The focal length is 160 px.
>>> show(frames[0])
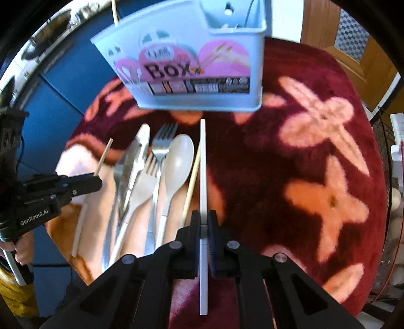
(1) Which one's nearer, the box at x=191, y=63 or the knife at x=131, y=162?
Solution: The box
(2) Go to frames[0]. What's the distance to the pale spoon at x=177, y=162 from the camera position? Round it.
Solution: ~15 centimetres
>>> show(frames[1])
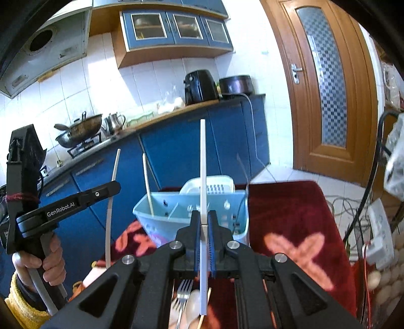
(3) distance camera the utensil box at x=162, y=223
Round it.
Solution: ~22 centimetres
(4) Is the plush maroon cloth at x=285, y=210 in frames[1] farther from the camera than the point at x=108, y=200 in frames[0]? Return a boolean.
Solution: True
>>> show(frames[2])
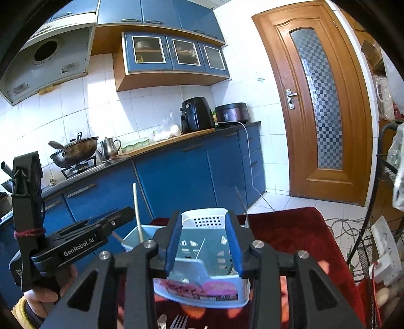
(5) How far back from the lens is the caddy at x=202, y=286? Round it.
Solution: ~18 centimetres
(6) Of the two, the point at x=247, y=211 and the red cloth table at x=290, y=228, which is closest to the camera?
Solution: The red cloth table at x=290, y=228
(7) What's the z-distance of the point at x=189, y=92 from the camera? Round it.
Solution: ~145 centimetres
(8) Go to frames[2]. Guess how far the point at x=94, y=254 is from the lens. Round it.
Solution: ~55 centimetres
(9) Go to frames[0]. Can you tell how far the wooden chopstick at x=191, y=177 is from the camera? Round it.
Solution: ~15 centimetres
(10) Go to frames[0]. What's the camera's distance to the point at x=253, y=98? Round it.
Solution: ~15 centimetres
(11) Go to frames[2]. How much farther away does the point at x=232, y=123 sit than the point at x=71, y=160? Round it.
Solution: ~73 centimetres
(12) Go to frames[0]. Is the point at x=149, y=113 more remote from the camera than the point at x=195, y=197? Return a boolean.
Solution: True
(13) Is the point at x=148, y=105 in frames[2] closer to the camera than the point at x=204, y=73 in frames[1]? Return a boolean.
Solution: False
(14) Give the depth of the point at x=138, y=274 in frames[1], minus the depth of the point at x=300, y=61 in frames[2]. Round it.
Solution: -77 centimetres
